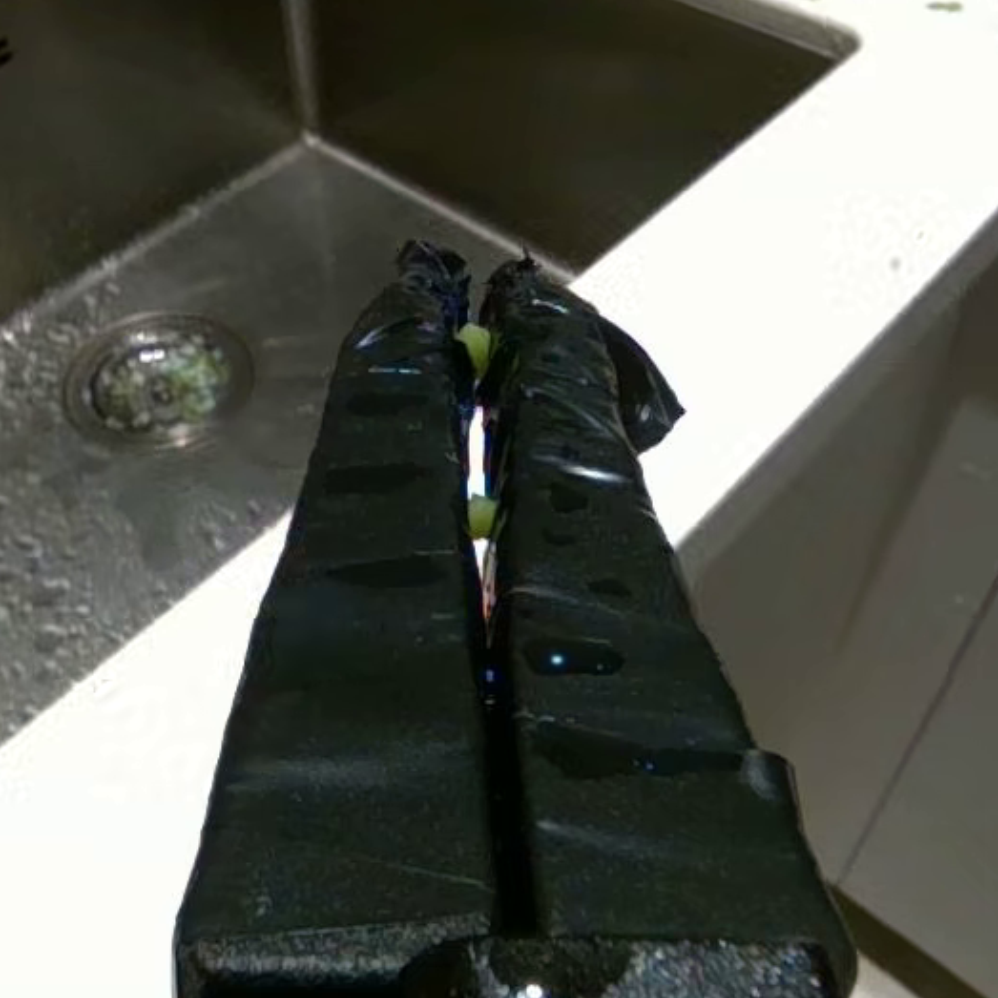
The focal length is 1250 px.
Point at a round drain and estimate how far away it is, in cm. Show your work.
Location: (163, 367)
Opposite edges: (67, 380), (249, 380)
Span in pixels = 249 − 67 = 182 px
Actual span ≈ 11.0 cm
Depth = focal length × actual span / span in pixels = 1250 × 11.0 / 182 = 75.5 cm
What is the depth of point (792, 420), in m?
0.419
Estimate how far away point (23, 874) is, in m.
0.313
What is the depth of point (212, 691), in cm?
34.9
